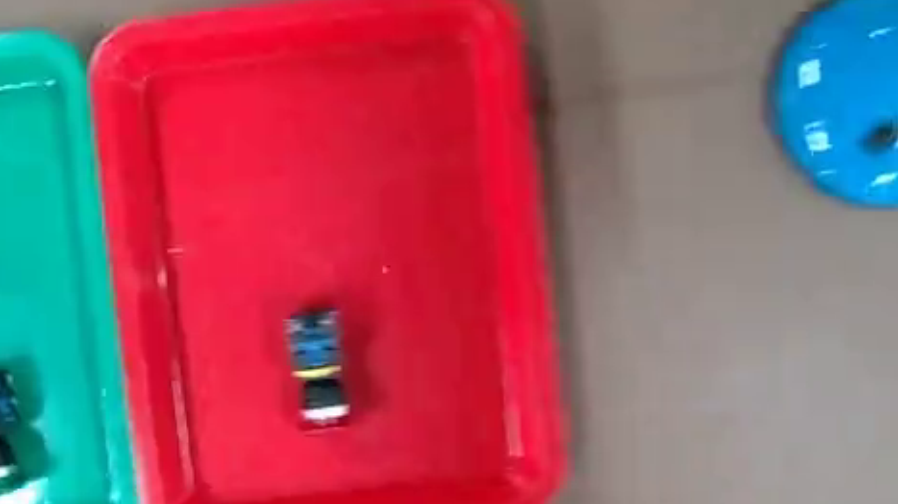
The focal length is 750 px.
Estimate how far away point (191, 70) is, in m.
0.477
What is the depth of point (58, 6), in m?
0.483
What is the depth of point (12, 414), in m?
0.480
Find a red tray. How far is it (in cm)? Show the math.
Pixel: (329, 152)
Endpoints: (116, 293), (543, 246)
Size in the image = sqrt((543 - 116)^2 + (293 - 246)^2) = 430 px
Real size ≈ 26.2 cm
Distance from the camera = focal length * real size / size in the image = 750 * 26.2 / 430 = 45.7 cm
